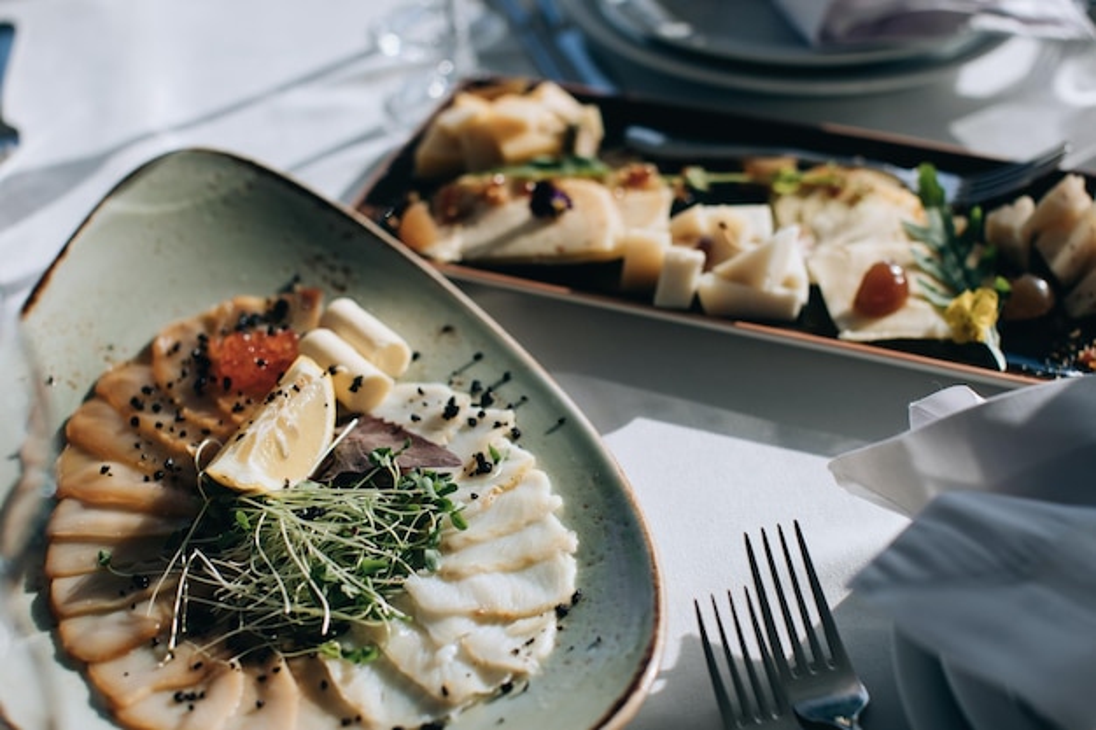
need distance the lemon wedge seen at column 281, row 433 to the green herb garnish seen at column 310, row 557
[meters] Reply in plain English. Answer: Measured point to point, the lemon wedge seen at column 281, row 433 and the green herb garnish seen at column 310, row 557 are 0.044 meters apart.
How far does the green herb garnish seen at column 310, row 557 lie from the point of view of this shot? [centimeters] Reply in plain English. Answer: The z-distance from the camera to the green herb garnish seen at column 310, row 557 is 50.9 centimeters.
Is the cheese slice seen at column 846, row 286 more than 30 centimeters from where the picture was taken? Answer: Yes.
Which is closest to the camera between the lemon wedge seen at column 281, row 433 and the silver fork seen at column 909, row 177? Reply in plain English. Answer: Comparing how far the lemon wedge seen at column 281, row 433 and the silver fork seen at column 909, row 177 are from the camera, the nearer is the lemon wedge.
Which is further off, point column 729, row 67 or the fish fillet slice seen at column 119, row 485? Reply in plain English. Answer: In this photo, of point column 729, row 67 and the fish fillet slice seen at column 119, row 485, the more distant one is point column 729, row 67.
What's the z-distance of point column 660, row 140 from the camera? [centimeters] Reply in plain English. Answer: The camera is separated from point column 660, row 140 by 69.7 centimeters.
